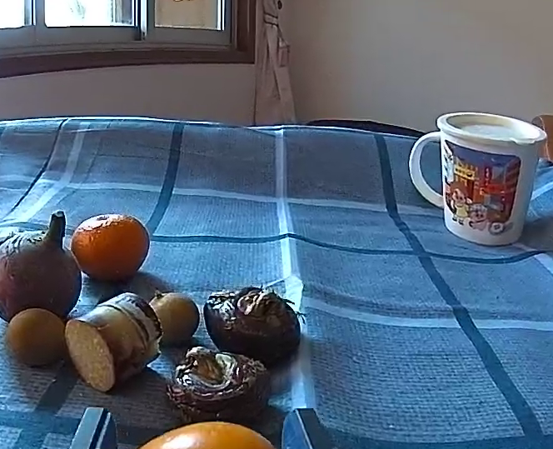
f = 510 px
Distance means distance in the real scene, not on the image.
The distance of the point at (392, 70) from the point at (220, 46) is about 85.8 centimetres.
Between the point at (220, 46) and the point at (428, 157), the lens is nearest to the point at (428, 157).
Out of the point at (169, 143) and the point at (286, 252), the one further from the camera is the point at (169, 143).
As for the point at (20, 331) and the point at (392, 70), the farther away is the point at (392, 70).
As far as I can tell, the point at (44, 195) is 42.6 centimetres from the camera.
